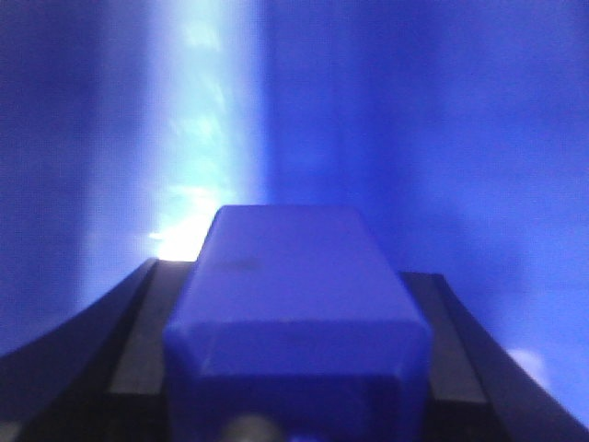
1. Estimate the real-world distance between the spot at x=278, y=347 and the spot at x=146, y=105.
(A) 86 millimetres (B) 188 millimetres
(B)
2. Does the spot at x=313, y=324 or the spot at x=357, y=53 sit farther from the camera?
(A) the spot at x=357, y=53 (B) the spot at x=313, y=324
(A)
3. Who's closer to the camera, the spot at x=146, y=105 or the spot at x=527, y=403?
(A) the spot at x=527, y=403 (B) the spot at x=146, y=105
(A)
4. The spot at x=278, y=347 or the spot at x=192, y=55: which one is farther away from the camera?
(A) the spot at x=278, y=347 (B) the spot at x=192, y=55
(B)
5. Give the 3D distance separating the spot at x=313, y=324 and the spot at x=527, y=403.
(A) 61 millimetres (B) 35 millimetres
(B)
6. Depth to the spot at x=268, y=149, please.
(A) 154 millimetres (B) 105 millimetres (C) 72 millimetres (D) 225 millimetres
(D)
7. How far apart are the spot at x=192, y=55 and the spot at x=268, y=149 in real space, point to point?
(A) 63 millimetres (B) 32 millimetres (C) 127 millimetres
(A)
